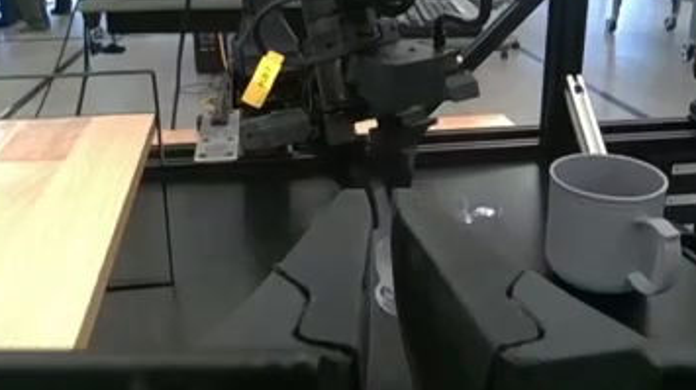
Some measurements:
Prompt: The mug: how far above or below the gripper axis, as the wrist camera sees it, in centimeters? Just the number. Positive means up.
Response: -19.6

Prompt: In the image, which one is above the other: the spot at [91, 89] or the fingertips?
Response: the spot at [91, 89]

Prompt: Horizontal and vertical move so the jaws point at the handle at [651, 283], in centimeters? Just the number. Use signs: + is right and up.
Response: [22.9, -21.9]

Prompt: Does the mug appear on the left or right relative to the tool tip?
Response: right

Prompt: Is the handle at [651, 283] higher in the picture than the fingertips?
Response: no

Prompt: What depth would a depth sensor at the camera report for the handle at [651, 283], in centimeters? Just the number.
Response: 46.0

